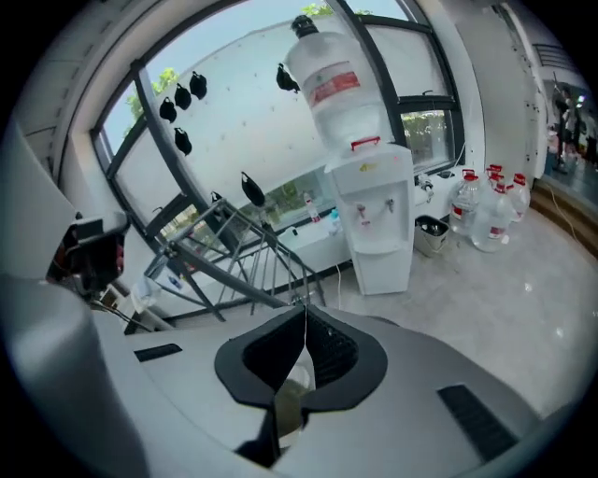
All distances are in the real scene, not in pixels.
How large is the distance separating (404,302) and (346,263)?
1.672 feet

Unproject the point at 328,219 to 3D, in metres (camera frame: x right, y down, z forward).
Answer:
(0.165, -0.140, 1.100)

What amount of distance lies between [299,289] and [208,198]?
110.0 centimetres

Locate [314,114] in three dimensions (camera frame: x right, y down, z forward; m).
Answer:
(0.024, -0.445, 0.412)

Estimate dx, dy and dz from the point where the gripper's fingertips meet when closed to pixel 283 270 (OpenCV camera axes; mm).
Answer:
(-179, 202, 961)

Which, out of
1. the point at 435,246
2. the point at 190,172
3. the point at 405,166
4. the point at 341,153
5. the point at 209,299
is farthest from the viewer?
the point at 209,299

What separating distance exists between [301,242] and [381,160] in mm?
741

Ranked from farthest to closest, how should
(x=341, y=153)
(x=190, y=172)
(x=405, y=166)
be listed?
1. (x=190, y=172)
2. (x=341, y=153)
3. (x=405, y=166)

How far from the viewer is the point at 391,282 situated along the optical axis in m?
0.73

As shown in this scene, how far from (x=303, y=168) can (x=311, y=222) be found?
44.2cm

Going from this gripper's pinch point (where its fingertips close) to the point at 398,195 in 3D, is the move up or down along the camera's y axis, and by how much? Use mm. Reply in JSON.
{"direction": "up", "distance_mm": 202}

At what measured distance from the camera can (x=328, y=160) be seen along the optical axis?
1.01 meters

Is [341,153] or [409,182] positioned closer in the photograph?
[409,182]

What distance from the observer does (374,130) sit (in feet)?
1.22

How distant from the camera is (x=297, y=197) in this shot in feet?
3.80

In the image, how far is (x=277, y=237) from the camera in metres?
1.09

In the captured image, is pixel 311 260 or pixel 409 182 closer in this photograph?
pixel 409 182

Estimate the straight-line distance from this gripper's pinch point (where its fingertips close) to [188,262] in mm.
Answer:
469

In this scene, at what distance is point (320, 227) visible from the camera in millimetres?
1071

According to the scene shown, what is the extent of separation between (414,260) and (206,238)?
1.88 metres

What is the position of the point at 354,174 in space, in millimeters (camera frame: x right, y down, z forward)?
(155, -210, 431)

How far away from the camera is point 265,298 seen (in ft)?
1.71

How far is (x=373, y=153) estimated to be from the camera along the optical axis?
1.254 ft

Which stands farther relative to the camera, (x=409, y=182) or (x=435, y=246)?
(x=435, y=246)

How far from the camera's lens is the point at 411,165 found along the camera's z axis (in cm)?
36.3

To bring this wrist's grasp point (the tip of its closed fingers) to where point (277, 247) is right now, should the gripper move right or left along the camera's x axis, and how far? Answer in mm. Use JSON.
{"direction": "left", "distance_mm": 191}

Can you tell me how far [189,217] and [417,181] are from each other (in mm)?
2087
